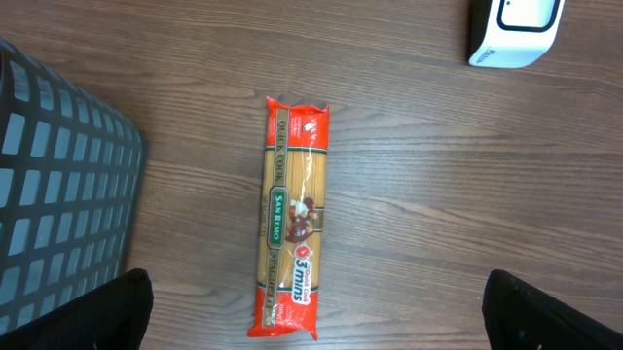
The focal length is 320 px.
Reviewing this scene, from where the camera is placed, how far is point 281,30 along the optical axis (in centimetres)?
45.5

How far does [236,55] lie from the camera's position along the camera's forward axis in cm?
45.3

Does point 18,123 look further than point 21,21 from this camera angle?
No

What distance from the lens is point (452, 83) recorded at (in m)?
0.455

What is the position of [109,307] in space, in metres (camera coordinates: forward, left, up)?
(0.076, 0.050, -0.032)

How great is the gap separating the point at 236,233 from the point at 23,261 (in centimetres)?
23.3

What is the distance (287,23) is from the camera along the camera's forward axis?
1.496 ft

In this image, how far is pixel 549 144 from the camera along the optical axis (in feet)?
1.485

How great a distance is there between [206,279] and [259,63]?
1.030 ft

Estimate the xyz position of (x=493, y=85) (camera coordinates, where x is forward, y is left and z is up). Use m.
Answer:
(0.456, -0.261, 0.133)

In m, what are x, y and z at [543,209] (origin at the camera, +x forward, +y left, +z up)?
(0.448, -0.330, -0.047)

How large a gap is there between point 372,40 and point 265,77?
0.164 meters

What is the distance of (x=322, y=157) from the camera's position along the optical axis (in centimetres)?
42.5

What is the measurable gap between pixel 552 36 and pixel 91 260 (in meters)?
0.600

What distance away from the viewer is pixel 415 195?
447 millimetres

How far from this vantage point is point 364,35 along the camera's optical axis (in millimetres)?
457

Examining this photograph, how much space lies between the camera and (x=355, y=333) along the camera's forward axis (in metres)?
0.438

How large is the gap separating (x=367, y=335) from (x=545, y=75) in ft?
1.494

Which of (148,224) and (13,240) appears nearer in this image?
(13,240)

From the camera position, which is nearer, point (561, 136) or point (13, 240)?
point (13, 240)

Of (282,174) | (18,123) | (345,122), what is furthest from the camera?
(345,122)

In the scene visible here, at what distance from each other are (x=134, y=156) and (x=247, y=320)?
0.869ft

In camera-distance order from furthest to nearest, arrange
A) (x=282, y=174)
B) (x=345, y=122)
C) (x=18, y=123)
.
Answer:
1. (x=345, y=122)
2. (x=282, y=174)
3. (x=18, y=123)
